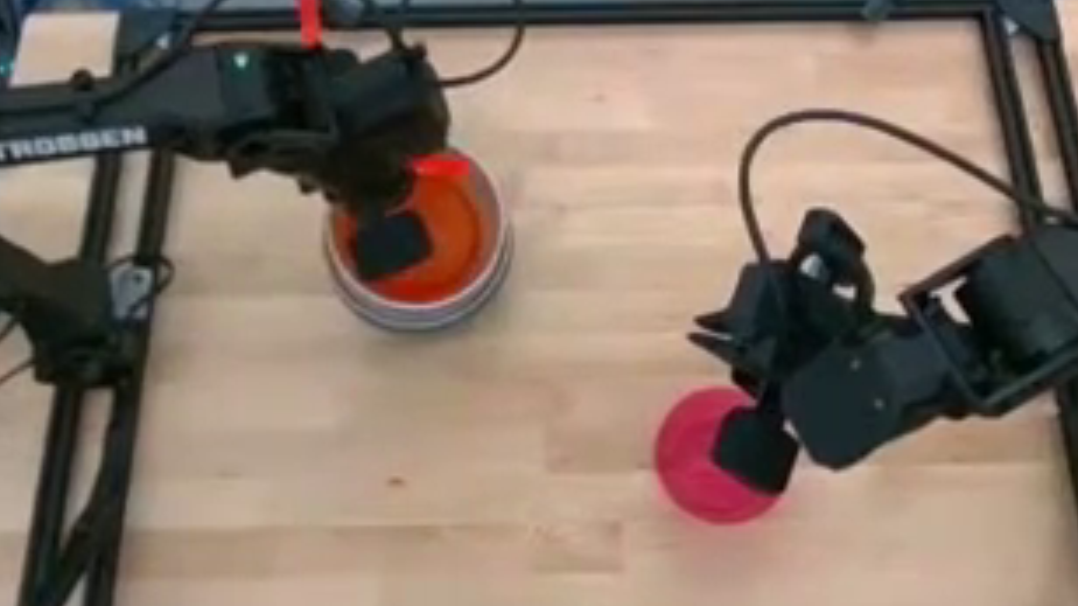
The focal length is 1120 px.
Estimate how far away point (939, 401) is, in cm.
60.2
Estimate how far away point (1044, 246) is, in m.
0.602
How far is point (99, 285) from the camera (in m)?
0.930
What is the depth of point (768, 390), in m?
0.704
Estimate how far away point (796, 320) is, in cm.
66.5
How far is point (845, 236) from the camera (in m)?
0.735
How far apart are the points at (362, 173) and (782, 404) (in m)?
0.354
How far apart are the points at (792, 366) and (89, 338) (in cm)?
58.3
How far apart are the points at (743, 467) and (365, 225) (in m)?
0.352
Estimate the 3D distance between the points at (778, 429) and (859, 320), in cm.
8.5
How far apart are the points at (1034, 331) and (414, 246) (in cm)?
45.2
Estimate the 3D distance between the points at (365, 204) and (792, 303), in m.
0.363
